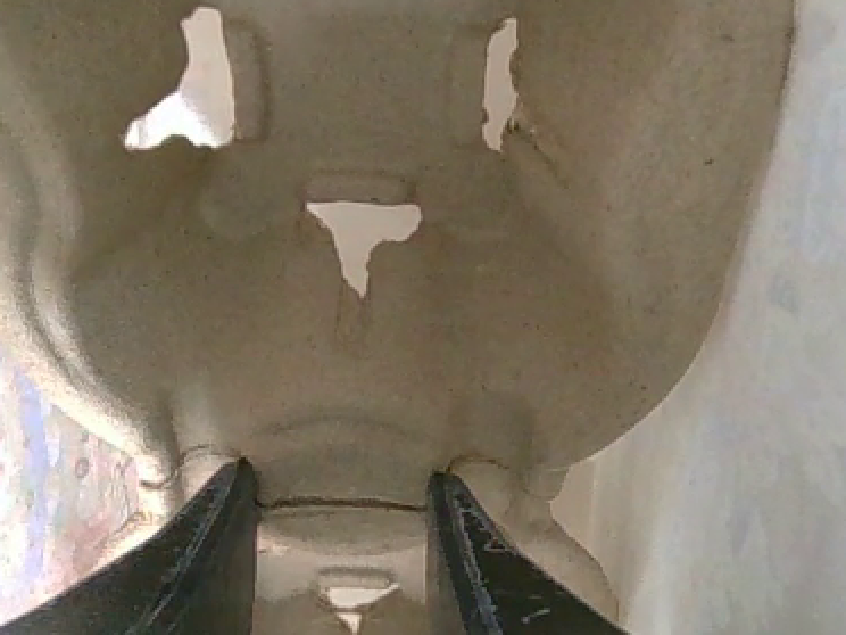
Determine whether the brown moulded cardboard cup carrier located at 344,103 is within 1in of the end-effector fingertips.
No
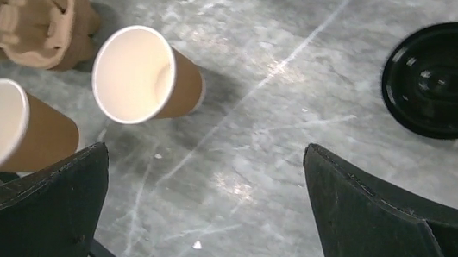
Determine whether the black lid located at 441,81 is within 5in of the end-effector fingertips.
No
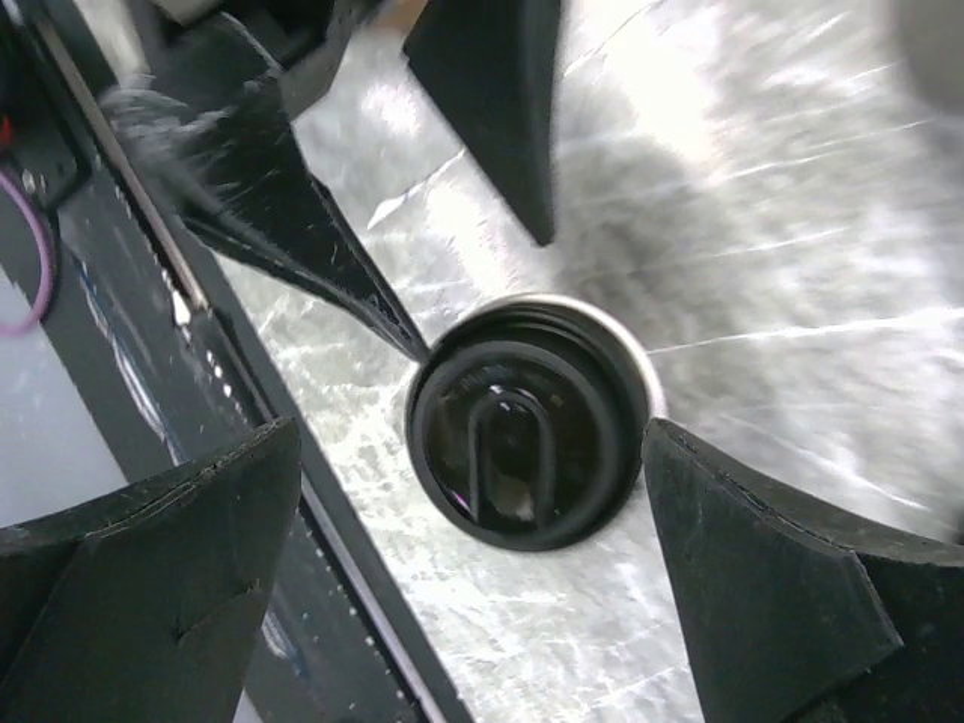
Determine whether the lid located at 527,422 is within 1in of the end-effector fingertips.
No
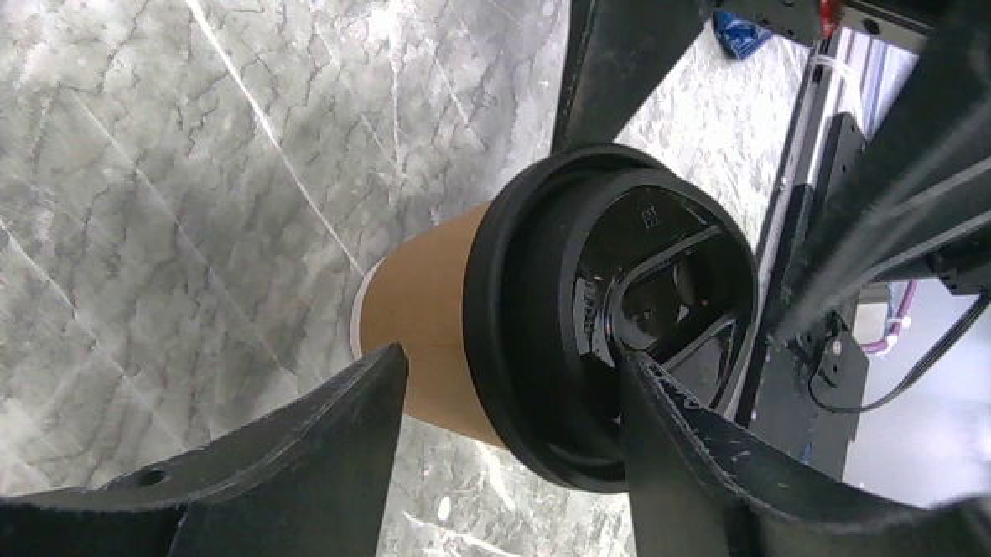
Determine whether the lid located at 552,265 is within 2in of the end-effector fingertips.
Yes
